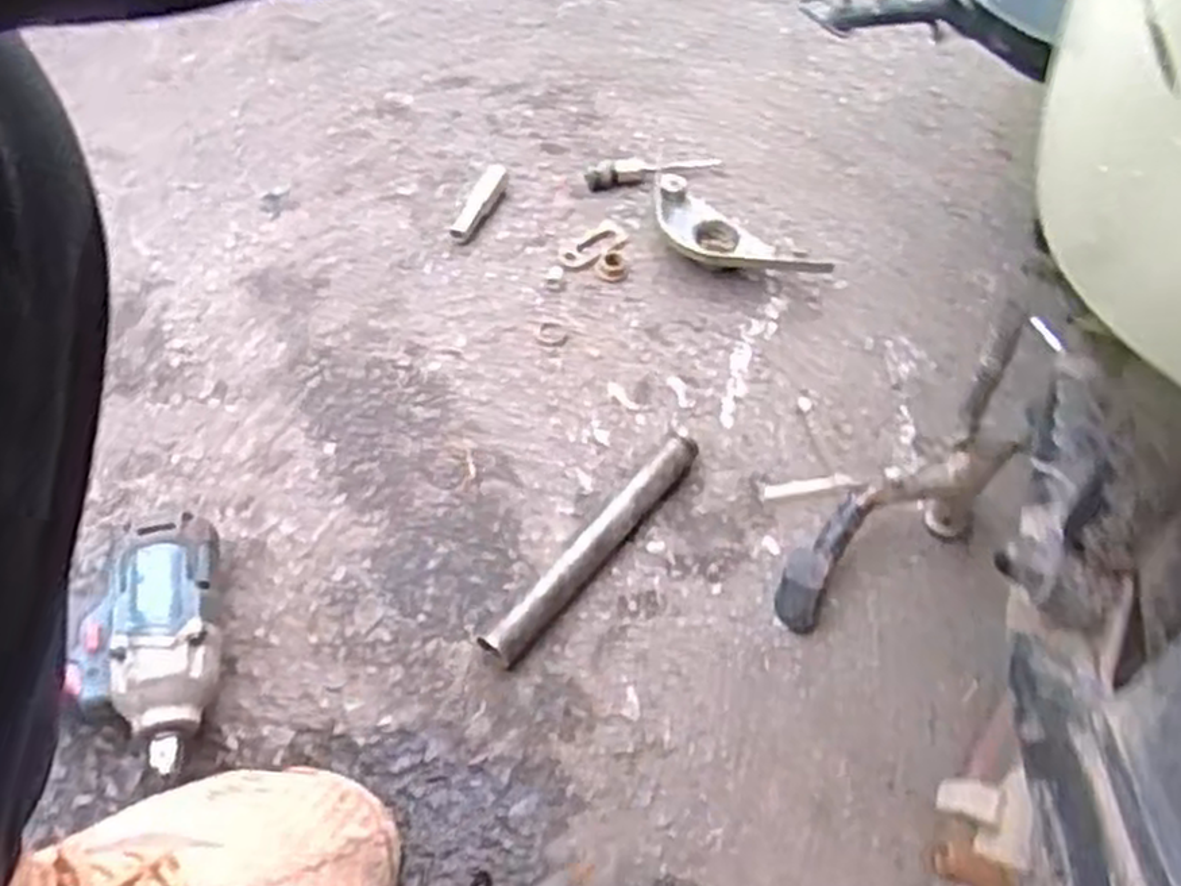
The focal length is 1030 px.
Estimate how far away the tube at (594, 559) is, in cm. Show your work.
Endpoints: (695, 444), (491, 657)
True size ≈ 19.4 cm
Apparent size = sqrt((695 - 491)^2 + (657 - 444)^2) = 295 px
Depth = focal length * true size / apparent size = 1030 * 19.4 / 295 = 67.7 cm
